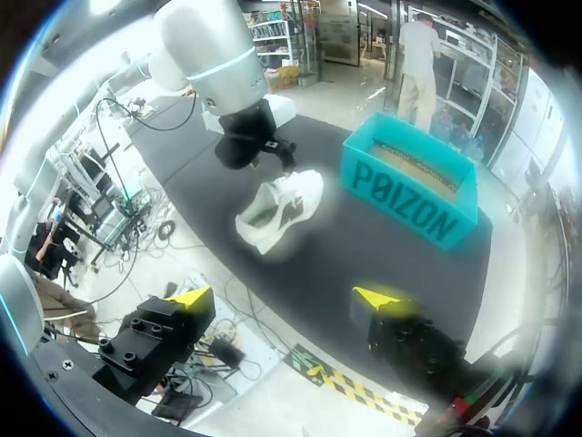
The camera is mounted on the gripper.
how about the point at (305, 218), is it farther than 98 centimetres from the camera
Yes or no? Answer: no
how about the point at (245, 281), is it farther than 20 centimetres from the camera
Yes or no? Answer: yes
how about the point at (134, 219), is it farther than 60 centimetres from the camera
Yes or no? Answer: yes
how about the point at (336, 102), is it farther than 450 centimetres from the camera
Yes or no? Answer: no
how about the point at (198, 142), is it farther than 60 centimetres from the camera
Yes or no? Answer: yes
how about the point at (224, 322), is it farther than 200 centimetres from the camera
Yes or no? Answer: no
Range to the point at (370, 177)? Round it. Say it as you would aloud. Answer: forty-six centimetres
